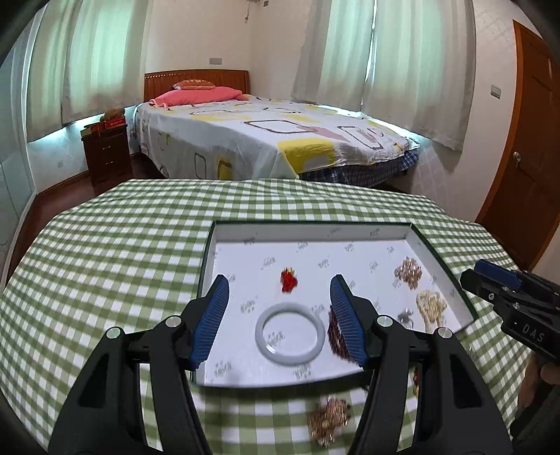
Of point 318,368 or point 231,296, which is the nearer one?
point 318,368

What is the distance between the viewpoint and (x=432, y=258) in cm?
27.8

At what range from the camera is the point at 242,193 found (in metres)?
0.426

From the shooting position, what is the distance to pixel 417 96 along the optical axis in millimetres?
1132

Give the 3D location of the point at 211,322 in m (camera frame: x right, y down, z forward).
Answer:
(-0.030, 0.042, 0.084)

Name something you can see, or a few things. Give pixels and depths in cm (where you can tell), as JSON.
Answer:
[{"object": "small red beaded charm", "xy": [288, 281], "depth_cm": 24.5}, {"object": "cream pearl strand", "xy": [431, 304]}, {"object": "green-and-white checked tablecloth", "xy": [105, 262], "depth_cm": 23.4}, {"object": "shallow rectangular tray", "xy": [308, 229], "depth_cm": 31.1}]

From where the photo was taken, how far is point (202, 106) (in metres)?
1.358

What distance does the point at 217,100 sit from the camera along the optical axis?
1.734 m

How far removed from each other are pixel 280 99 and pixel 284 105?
0.733m

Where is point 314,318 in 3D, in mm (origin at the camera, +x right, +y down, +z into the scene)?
(36, 96, 209)

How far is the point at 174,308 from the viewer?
20.5 cm

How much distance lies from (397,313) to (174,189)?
449 mm

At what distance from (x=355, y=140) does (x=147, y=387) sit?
1021mm

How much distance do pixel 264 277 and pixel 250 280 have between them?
1.8 centimetres

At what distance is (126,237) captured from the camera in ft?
0.928

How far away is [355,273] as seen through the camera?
27.6cm

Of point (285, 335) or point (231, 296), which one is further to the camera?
point (231, 296)

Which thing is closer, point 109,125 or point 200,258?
point 200,258
